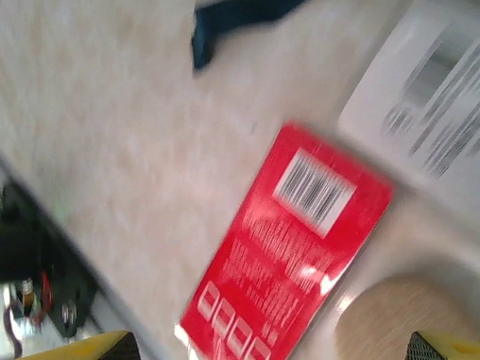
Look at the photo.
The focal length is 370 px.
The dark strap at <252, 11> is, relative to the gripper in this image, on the left.
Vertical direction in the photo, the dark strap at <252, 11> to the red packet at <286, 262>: down.
